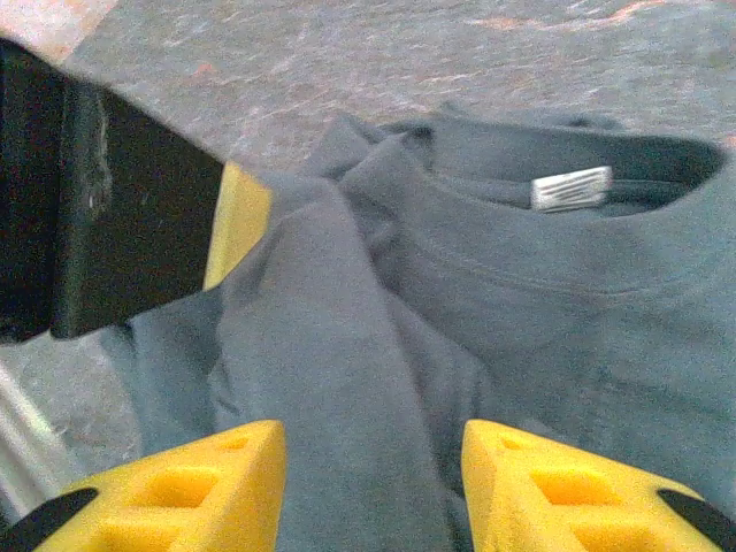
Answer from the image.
Taking the point where the gripper's fingers meet when closed as the origin, give the x, y, z location of the small white label in centimetres along the camera axes, x right, y down, z forward.
Answer:
[7.5, -6.6, 7.5]
